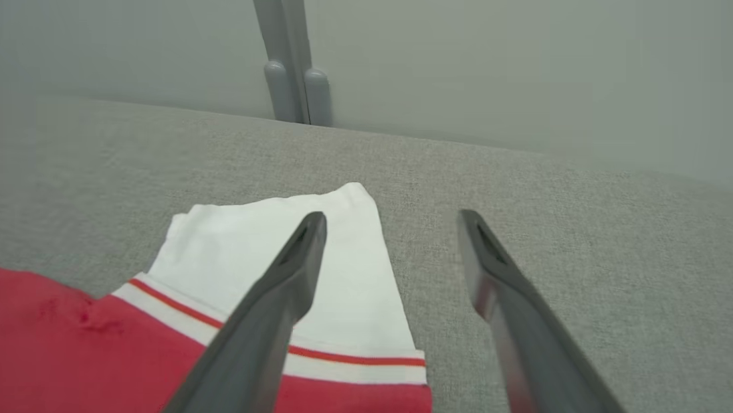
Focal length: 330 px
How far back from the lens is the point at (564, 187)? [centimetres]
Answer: ~25.8 centimetres
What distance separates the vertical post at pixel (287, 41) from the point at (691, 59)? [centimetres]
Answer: ~57.4 centimetres
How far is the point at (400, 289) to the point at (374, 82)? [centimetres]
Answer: ~41.4 centimetres
